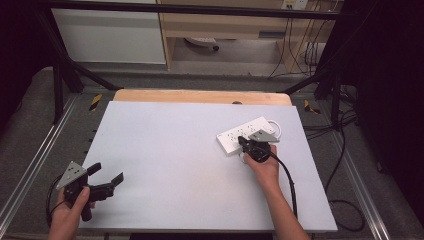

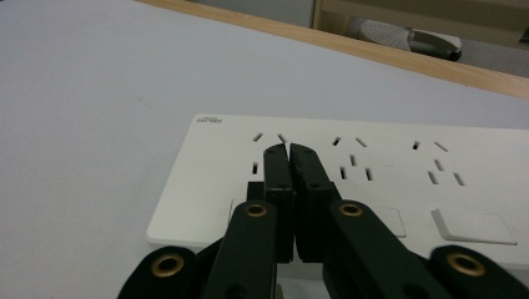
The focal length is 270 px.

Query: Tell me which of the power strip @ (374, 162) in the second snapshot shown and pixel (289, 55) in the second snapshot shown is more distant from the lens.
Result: pixel (289, 55) in the second snapshot shown
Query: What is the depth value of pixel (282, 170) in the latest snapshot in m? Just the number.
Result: 0.088
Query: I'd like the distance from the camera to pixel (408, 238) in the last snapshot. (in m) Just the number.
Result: 0.106
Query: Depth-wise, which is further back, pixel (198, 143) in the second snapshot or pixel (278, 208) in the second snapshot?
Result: pixel (198, 143) in the second snapshot
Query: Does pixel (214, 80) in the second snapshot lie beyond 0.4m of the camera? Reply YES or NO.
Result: NO
